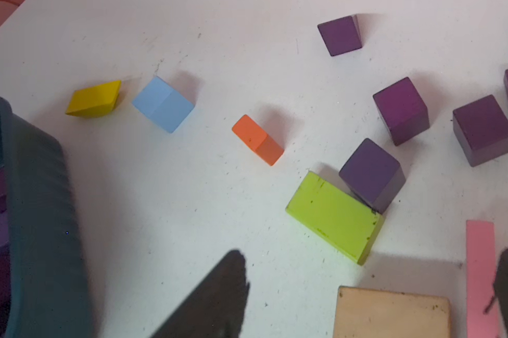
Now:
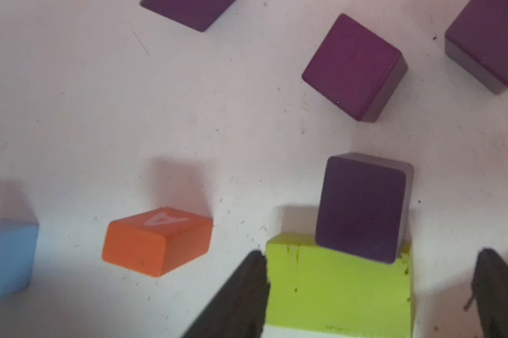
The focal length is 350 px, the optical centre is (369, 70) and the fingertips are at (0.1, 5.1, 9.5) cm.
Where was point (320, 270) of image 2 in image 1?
[329, 198]
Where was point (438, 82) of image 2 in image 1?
[442, 144]
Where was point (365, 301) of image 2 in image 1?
[345, 225]
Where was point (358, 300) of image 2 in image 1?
[341, 224]
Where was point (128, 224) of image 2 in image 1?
[251, 120]
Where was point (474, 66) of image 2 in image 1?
[462, 137]
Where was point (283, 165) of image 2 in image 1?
[335, 143]
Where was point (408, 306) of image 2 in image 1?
[365, 242]
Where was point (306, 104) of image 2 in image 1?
[365, 118]
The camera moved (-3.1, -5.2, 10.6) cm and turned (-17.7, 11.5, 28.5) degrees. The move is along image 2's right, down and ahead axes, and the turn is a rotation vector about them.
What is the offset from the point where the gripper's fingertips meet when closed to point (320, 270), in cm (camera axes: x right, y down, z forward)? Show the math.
Same point in image 1: (329, 198)
Lens distortion: small
With the camera's turn undone = (329, 198) rotated by (17.7, -11.5, -28.5) degrees = (302, 110)
Shift in y = 110 - 270 = -160 px
Pixels from centre = 110 - 70 = 40 px
Depth = (focal length * move down - pixels from centre * move ahead) / shift = (350 * (-5.2) - 40 * 10.6) / (-160) = (-1820 - 424) / (-160) = -2244 / (-160) = 14.0 cm
Right of the camera ≈ -2.0 cm
Down from the camera ≈ 7.5 cm
Offset = (right, down, depth) - fingertips = (-2.0, 7.5, 14.0) - (0.1, 5.1, 9.5) = (-2.1, 2.4, 4.5) cm
Between the fingers? no
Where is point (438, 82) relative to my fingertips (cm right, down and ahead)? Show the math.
Same point in image 1: (442, 144)
Lens distortion: small, but non-square pixels can throw off triangulation
Depth by eye ≈ 15.9 cm
Right of the camera = (x - centre x) * depth / focal length = (438 - 369) * 15.9 / 350 = 3.1 cm
Down from the camera = (y - centre y) * depth / focal length = (82 - 70) * 15.9 / 350 = 0.5 cm
Offset = (right, down, depth) - fingertips = (3.1, 0.5, 15.9) - (0.1, 5.1, 9.5) = (3.0, -4.6, 6.4) cm
Between the fingers? no
